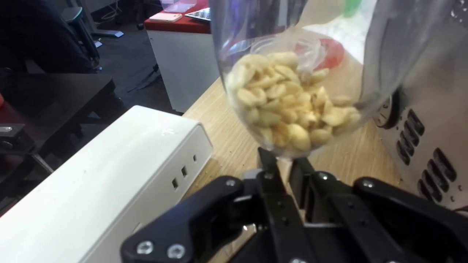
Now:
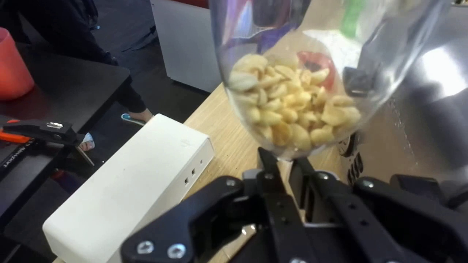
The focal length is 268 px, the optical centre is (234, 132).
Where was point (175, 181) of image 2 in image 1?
[155, 180]
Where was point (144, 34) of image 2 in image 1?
[148, 73]
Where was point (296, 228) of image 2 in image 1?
on the gripper
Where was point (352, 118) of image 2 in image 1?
moved
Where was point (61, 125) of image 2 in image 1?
[10, 128]
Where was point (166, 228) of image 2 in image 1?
on the gripper
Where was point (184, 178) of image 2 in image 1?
[171, 179]
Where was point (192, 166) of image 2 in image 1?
[180, 162]
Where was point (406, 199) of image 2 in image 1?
on the gripper
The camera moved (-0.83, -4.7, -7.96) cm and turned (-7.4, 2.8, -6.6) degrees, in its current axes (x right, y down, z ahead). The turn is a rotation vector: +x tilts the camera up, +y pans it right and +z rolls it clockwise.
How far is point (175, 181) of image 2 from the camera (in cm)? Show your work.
In image 1: (155, 180)
Lens distortion: small
Corrected for the turn = (155, 180) rotated by (7.4, -2.8, 6.6) degrees = (139, 135)
Parallax in y = 135 - 181 = -46 px
Pixels from centre = 135 - 132 = 3 px
Depth = (focal length · move down - pixels from centre · move ahead) / parallax = (268 · (-4.7) - 3 · (-7.96)) / (-46) = (-1259.6 - (-23.88)) / (-46) = -1235.72 / (-46) = 26.9 cm
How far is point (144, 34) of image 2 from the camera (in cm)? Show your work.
In image 1: (148, 73)
Lens distortion: small
Corrected for the turn = (148, 73) rotated by (7.4, -2.8, 6.6) degrees = (139, 23)
Parallax in y = 23 - 34 = -11 px
Pixels from centre = 23 - 132 = -109 px
Depth = (focal length · move down - pixels from centre · move ahead) / parallax = (268 · (-4.7) - (-109) · (-7.96)) / (-11) = (-1259.6 - 867.64) / (-11) = -2127.24 / (-11) = 193.4 cm
